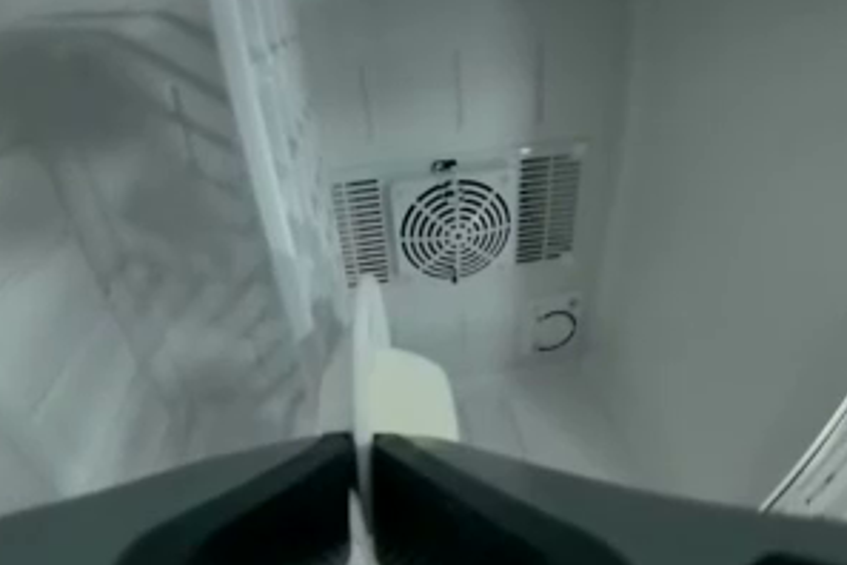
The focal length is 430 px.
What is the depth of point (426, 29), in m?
0.244
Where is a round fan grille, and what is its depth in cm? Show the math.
Pixel: (454, 232)
Endpoints: (400, 231), (509, 231)
Span in the image = 509 - 400 = 109 px
Actual span ~ 7.9 cm
Depth = focal length * actual span / span in the image = 430 * 7.9 / 109 = 31.2 cm
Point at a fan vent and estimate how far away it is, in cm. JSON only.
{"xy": [548, 178], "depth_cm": 29.3}
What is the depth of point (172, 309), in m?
0.324
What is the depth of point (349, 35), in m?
0.243
